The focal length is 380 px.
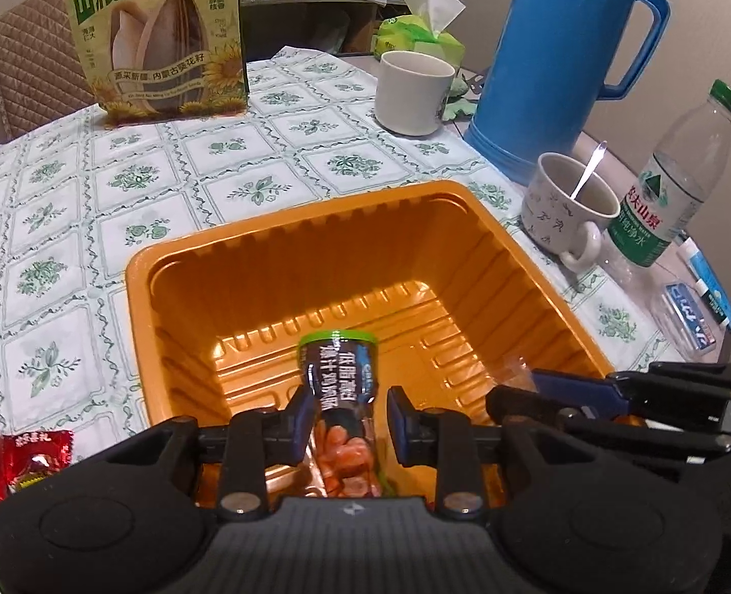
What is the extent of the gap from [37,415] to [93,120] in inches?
15.76

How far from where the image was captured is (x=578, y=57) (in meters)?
0.273

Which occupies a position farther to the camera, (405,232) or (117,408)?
(405,232)

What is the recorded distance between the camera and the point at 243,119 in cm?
38.4

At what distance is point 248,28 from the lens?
1.018 meters

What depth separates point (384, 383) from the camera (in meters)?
0.220

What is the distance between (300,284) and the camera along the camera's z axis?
225mm

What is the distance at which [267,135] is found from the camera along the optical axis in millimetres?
367

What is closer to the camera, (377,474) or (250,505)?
(250,505)

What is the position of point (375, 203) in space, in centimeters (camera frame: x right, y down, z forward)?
(0.6, -5.5, 21.8)

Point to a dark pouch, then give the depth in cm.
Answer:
(341, 387), 19.3 cm

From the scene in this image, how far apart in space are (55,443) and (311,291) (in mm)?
187

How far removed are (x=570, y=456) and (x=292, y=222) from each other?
6.69 inches

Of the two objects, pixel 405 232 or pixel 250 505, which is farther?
pixel 405 232

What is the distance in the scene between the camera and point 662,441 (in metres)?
0.083

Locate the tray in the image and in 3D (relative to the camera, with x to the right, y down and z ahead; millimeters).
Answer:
(281, 243), at (-45, -29, 202)

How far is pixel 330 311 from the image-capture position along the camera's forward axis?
0.244 meters

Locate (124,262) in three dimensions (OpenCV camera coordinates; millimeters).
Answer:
(-180, -27, 242)

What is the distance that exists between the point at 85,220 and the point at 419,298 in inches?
11.39
